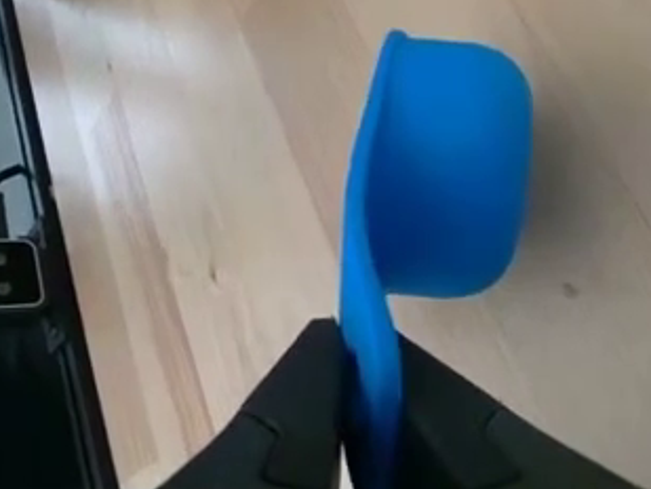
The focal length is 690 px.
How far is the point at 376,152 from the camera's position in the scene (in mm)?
137

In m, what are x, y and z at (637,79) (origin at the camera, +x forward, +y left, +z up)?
(0.166, -0.075, 0.040)

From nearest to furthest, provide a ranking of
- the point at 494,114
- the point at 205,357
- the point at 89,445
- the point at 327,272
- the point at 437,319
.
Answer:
1. the point at 494,114
2. the point at 437,319
3. the point at 327,272
4. the point at 205,357
5. the point at 89,445

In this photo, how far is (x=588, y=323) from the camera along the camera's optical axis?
17.3cm

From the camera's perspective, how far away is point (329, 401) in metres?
0.078

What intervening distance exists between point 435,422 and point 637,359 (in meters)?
0.109

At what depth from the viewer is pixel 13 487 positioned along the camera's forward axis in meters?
0.565

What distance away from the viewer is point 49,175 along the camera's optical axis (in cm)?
41.2

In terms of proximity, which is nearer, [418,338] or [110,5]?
[418,338]

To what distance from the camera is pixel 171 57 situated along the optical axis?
315 mm

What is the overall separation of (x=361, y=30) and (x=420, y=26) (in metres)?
0.025

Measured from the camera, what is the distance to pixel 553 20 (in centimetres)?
18.2

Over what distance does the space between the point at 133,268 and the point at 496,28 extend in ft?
0.695

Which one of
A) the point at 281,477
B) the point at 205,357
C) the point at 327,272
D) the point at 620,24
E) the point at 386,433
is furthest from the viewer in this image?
the point at 205,357

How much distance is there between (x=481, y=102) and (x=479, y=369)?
8.5 cm

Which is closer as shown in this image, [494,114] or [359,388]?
[359,388]

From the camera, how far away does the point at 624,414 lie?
166mm

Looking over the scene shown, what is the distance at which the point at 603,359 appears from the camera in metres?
0.170

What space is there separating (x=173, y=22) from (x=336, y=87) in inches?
4.59

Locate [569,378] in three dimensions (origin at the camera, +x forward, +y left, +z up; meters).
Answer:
(0.176, -0.062, -0.034)

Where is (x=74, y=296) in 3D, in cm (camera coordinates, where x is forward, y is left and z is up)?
(38.1, 14.1, -2.9)

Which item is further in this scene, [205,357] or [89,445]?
[89,445]

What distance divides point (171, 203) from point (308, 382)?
0.241 metres
